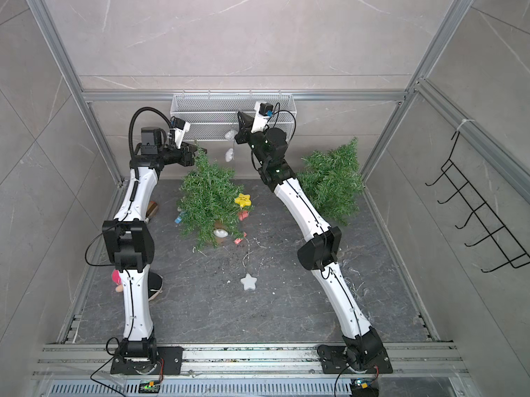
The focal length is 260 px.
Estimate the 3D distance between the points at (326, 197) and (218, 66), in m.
0.574
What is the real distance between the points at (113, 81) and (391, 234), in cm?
125.9
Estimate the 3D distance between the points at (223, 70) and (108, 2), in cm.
37.7
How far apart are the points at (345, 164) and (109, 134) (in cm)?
93.5
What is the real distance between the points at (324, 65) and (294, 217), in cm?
55.1
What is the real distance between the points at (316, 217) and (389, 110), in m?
0.654
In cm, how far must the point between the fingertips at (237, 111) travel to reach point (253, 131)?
10.7
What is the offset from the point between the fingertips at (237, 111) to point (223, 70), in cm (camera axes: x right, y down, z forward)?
-4.7, -15.6, 4.0
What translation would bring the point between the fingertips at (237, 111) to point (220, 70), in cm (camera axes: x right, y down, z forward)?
-5.5, -15.6, 4.1
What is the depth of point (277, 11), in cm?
74.7
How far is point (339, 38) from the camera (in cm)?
80.9
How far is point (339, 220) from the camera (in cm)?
99.4
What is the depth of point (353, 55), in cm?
85.1
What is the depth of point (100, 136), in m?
1.053
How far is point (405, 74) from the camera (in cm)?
90.1
